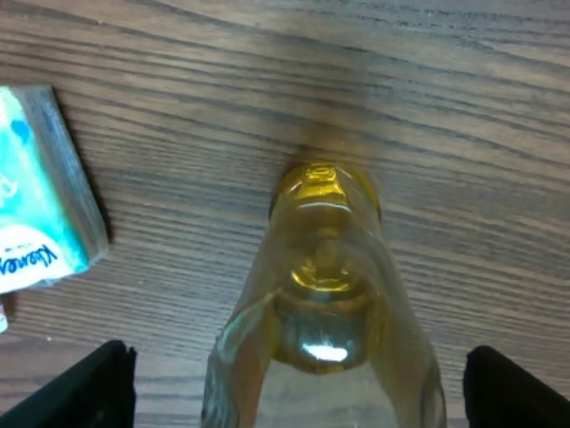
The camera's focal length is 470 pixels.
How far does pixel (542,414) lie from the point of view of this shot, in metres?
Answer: 0.065 m
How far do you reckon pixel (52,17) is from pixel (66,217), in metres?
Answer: 0.080 m
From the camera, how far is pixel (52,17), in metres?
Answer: 0.187 m
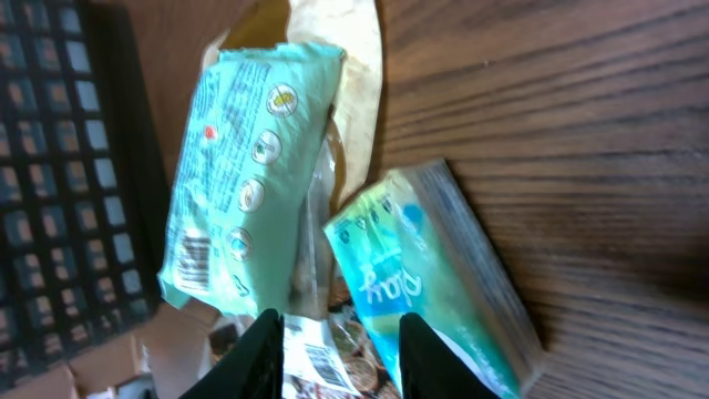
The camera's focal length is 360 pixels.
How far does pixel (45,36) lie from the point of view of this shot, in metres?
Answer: 0.313 m
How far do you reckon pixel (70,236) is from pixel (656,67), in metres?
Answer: 0.392 m
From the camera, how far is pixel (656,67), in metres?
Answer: 0.083 m
